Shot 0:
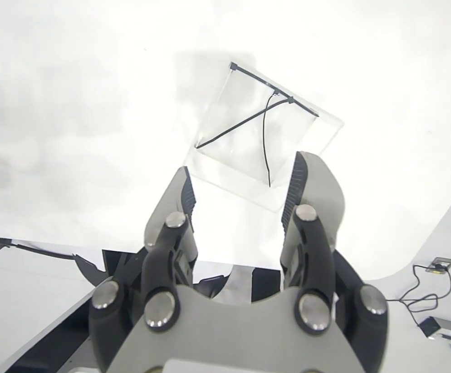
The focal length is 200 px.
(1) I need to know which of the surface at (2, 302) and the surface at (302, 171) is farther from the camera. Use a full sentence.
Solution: For the surface at (2, 302) versus the surface at (302, 171), the deeper object is the surface at (2, 302).
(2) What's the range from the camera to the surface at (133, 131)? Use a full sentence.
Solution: Along the camera's viewing axis, the surface at (133, 131) is 198 mm out.
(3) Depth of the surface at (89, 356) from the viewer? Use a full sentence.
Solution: In camera coordinates, the surface at (89, 356) has a depth of 569 mm.
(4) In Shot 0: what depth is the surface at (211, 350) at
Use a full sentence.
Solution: Judging by eye, the surface at (211, 350) is 56 mm from the camera.
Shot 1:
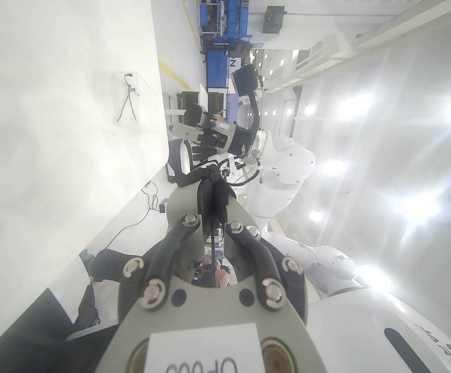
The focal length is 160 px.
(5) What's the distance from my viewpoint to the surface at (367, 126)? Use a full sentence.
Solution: Along the camera's viewing axis, the surface at (367, 126) is 3935 mm out.
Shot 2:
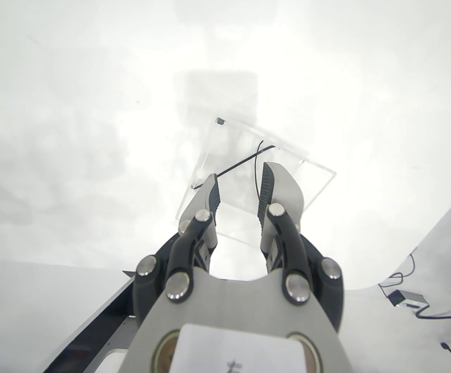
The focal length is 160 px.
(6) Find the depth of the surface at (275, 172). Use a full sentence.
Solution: The range from the camera to the surface at (275, 172) is 104 mm.
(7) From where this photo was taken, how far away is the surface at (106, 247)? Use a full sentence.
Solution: From the lens, the surface at (106, 247) is about 214 mm away.
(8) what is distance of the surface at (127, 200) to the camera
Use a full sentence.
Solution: The surface at (127, 200) sits 179 mm from the camera.
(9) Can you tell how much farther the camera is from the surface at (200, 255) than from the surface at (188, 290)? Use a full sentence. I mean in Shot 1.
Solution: Relative to the camera, the surface at (200, 255) is deeper than the surface at (188, 290) by 37 mm.
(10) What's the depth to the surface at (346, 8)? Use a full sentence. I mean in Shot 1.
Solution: From where the picture was taken, the surface at (346, 8) is about 3918 mm away.
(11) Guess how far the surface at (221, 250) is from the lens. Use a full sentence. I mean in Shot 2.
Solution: Looking through the camera, the surface at (221, 250) is about 214 mm away.
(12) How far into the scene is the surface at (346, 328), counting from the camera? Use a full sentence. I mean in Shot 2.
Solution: The surface at (346, 328) is at a depth of 1540 mm.
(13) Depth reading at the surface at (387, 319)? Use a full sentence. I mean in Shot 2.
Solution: Relative to the camera, the surface at (387, 319) sits at a depth of 1450 mm.
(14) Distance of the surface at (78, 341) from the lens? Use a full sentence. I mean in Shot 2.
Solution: The camera sees the surface at (78, 341) at a depth of 376 mm.
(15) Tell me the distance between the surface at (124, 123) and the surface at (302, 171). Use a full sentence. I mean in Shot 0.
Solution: The vector from the surface at (124, 123) to the surface at (302, 171) has a length of 174 mm.
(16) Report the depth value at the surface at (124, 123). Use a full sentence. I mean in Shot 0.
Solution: The depth of the surface at (124, 123) is 194 mm.
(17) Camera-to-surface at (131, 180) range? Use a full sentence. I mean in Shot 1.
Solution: The surface at (131, 180) has a depth from the camera of 349 mm.
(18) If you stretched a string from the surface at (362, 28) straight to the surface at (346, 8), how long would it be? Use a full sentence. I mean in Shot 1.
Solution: As the crow flies, the surface at (362, 28) to the surface at (346, 8) is 621 mm.
